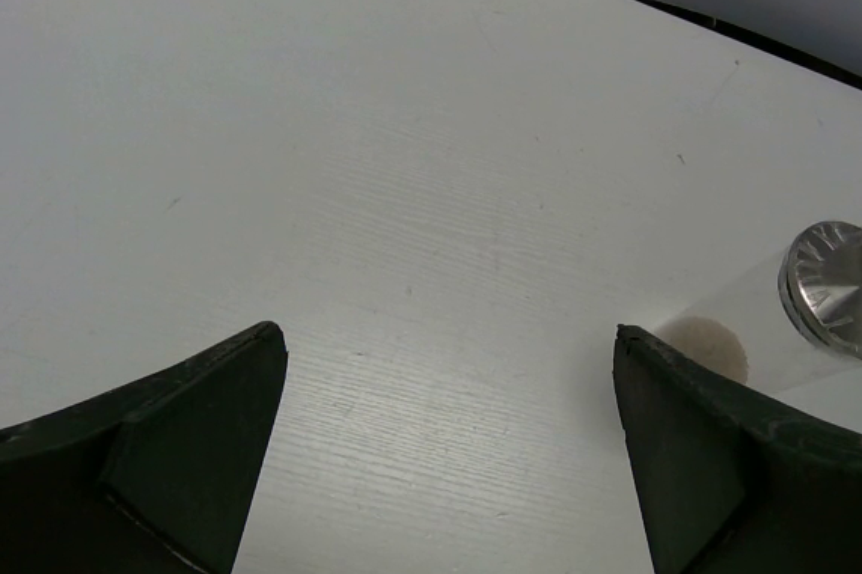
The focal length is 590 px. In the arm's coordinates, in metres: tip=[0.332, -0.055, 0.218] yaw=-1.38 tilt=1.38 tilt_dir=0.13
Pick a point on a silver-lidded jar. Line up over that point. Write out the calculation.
Silver-lidded jar: pixel (829, 306)
Spot straight below the gripper: (354, 468)
Error right in the image ≈ 0.183 m
Error up in the image ≈ 0.051 m
Image right, in the arm's axes = (cos(yaw), sin(yaw)) = (cos(-1.38), sin(-1.38)) = (0.190, -0.982)
Image up, in the arm's axes = (-sin(yaw), cos(yaw)) = (0.982, 0.190)
Move = error right · image right + error up · image up = 0.183 · (0.190, -0.982) + 0.051 · (0.982, 0.190) = (0.085, -0.170) m
Goal = tip + move = (0.332, -0.055) + (0.085, -0.170) = (0.417, -0.225) m
Distance to move = √(0.085² + (-0.170)²) = 0.190 m
Lined up to begin with (within 0.02 m)? 0.190 ≥ 0.02, so no
